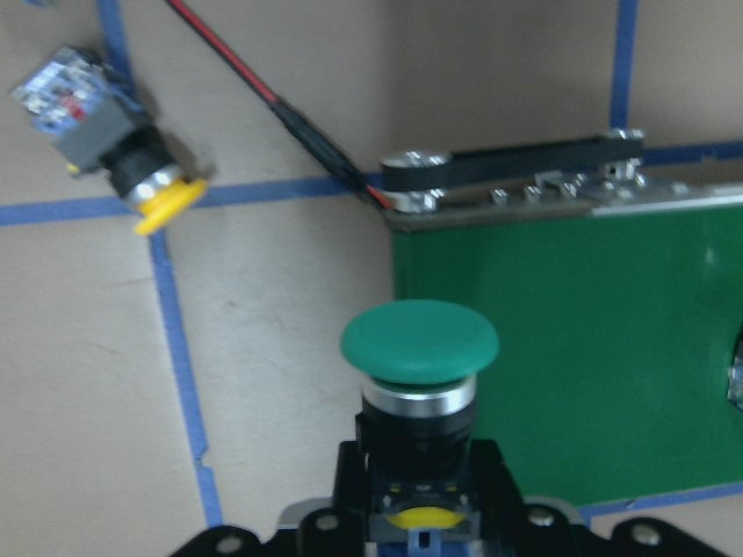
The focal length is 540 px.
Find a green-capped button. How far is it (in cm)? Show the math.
Location: (406, 341)
Edge pixels: (341, 341), (498, 341)
Span in the image = 498 − 341 = 157 px
True span ≈ 3.8 cm
Distance from the camera = focal length × true span ÷ span in the image = 540 × 3.8 ÷ 157 = 13.1 cm
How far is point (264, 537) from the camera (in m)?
0.340
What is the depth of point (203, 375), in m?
0.298
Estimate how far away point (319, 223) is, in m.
0.277
